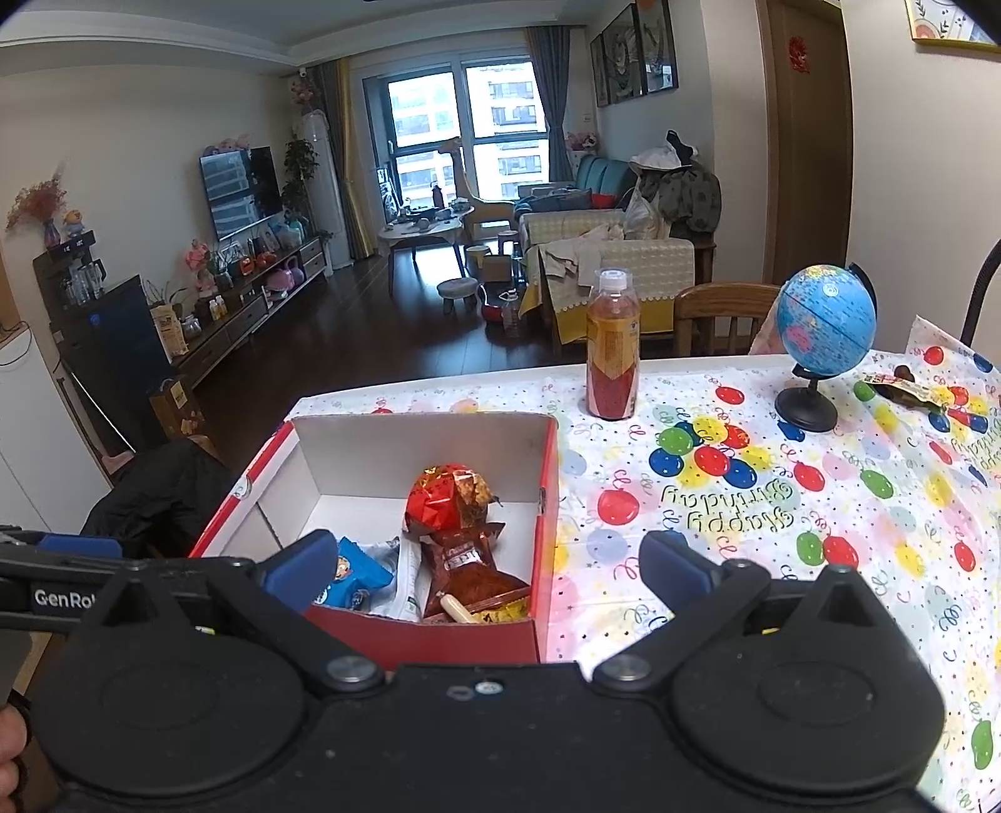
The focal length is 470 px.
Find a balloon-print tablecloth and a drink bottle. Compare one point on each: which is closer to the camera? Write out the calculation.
Balloon-print tablecloth: pixel (721, 499), depth ≈ 44.1 cm
Drink bottle: pixel (612, 350), depth ≈ 52.9 cm
Compare the depths: 44.1 < 52.9
Answer: balloon-print tablecloth
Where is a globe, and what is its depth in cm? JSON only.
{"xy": [824, 313], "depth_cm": 42.1}
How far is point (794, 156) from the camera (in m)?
1.608
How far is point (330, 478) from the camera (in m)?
0.506
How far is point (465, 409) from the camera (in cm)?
64.3
